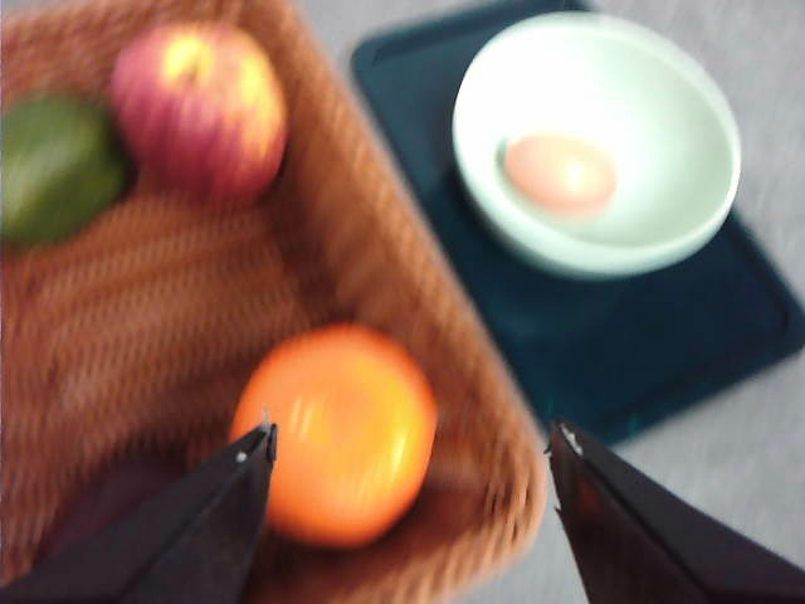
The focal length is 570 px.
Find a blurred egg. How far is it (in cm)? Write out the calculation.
Pixel: (559, 173)
Endpoints: (505, 155), (613, 192)
Apparent size = √((613 − 505)² + (192 − 155)²) = 114 px
True size ≈ 6.4 cm
Depth = focal length × true size / apparent size = 570 × 6.4 / 114 = 32.0 cm
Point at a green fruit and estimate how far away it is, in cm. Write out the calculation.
Pixel: (49, 170)
Endpoints: (64, 237), (67, 98)
Apparent size = √((67 − 64)² + (237 − 98)²) = 139 px
True size ≈ 6.0 cm
Depth = focal length × true size / apparent size = 570 × 6.0 / 139 = 24.6 cm
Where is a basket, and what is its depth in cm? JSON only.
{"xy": [366, 239], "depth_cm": 25.4}
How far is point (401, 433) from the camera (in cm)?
20.3
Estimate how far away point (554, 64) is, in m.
0.320
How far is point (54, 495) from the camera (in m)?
0.223
